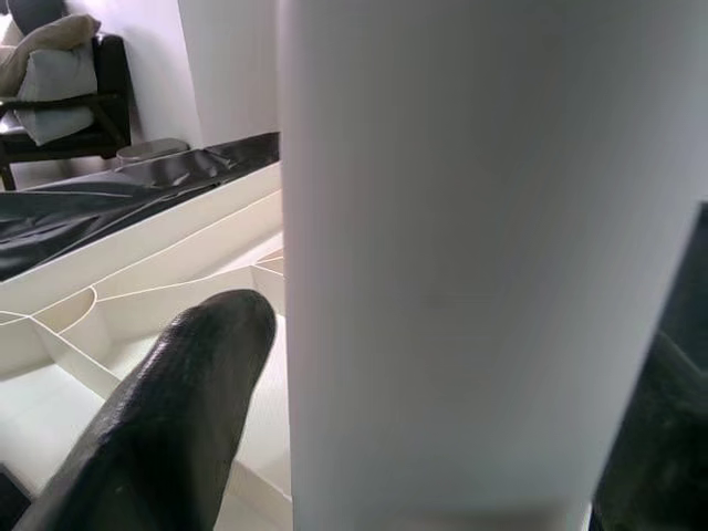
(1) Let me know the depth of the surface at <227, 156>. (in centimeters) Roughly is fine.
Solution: Somewhere near 60 cm.
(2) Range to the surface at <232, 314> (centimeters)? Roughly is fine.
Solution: That's 8 cm.
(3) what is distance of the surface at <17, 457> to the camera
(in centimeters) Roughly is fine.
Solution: I'd say 15 cm.
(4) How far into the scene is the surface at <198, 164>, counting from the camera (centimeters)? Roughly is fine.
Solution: It's roughly 55 cm from the lens.
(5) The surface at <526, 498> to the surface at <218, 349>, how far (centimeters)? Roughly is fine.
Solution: I get 5 cm.
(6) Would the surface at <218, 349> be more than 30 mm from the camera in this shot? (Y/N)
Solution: Y
